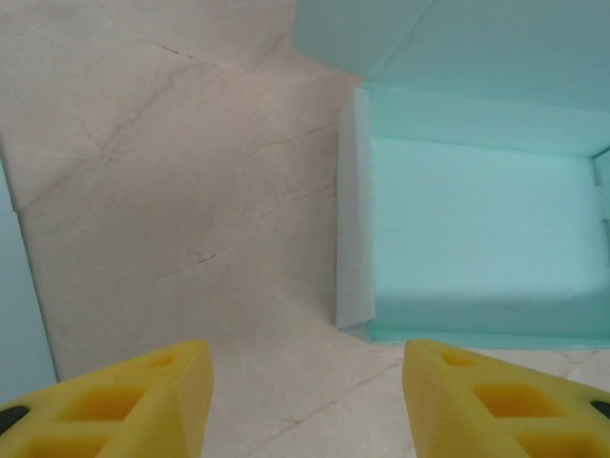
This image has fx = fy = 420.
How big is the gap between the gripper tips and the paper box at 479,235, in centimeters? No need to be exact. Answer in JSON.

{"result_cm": 15}

